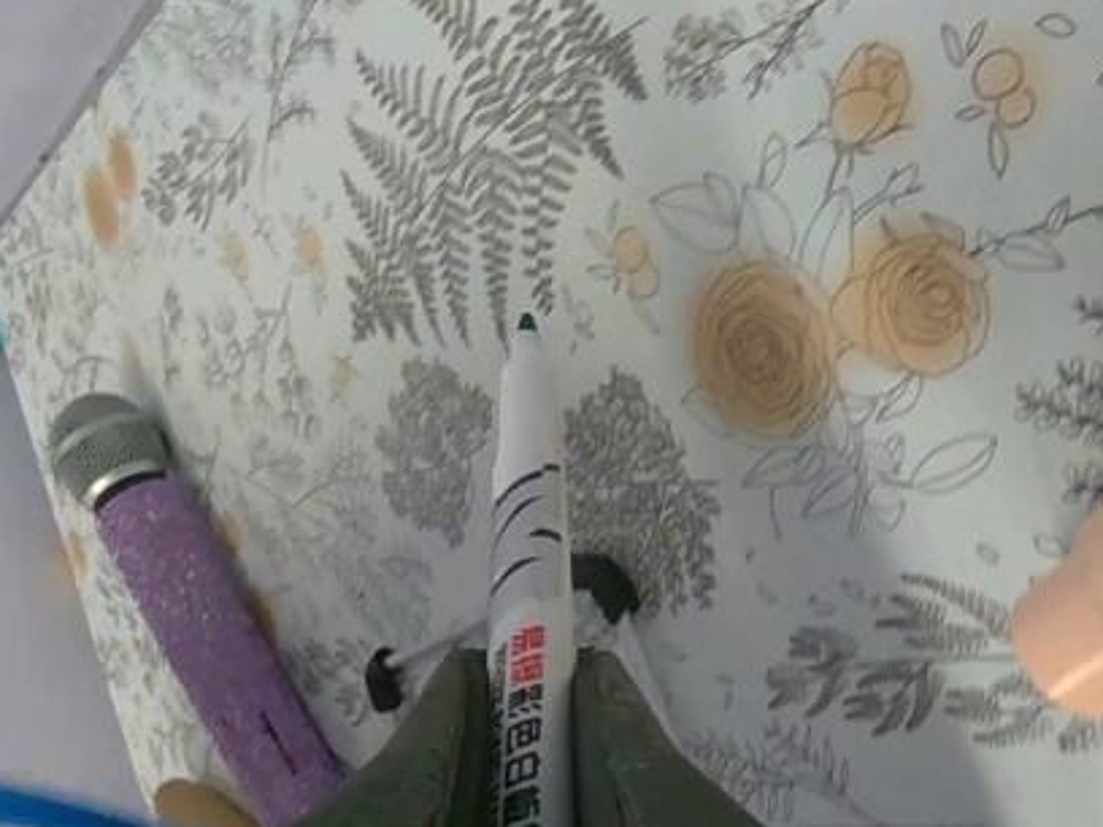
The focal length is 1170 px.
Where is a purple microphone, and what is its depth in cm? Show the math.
Pixel: (112, 458)
Edges: (152, 629), (236, 580)
Apparent size = sqrt((236 - 152)^2 + (629 - 580)^2) = 97 px
True size ≈ 4.0 cm
Depth = focal length * true size / apparent size = 1170 * 4.0 / 97 = 48.2 cm
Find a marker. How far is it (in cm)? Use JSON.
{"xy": [525, 604], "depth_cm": 13.5}
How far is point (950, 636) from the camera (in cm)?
23.3
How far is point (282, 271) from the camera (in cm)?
40.9
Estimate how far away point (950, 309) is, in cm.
21.4
